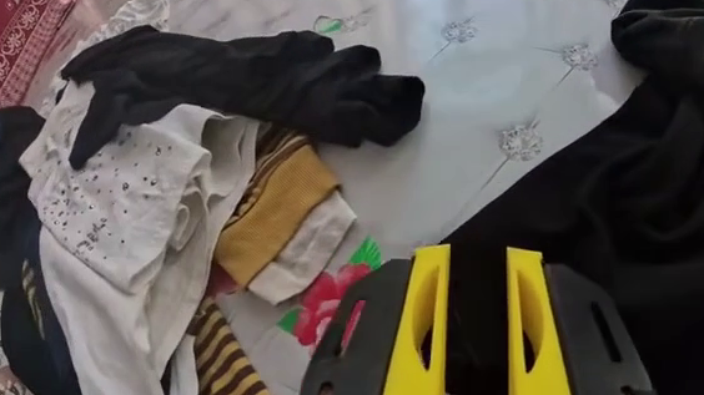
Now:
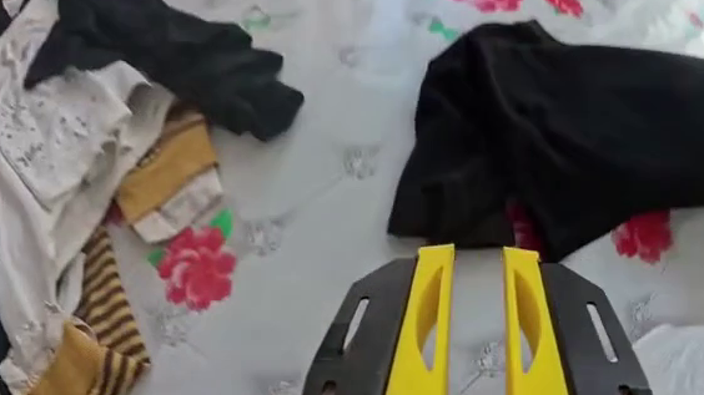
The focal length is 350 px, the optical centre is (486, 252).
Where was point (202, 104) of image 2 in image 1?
[298, 122]
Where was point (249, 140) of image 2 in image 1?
[370, 149]
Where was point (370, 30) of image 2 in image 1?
[463, 2]
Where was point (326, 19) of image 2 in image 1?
[408, 4]
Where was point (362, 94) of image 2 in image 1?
[488, 65]
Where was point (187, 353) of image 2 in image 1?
out of view
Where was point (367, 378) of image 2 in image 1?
on the gripper
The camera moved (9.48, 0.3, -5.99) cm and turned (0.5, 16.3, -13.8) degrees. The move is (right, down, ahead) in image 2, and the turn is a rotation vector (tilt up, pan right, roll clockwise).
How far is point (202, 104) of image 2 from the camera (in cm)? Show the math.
Same point in image 1: (298, 122)
Lens distortion: too large to triangulate
Depth by eye ≈ 25.8 cm
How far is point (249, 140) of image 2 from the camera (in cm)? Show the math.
Same point in image 1: (370, 149)
Lens distortion: too large to triangulate
Depth by eye ≈ 29.1 cm
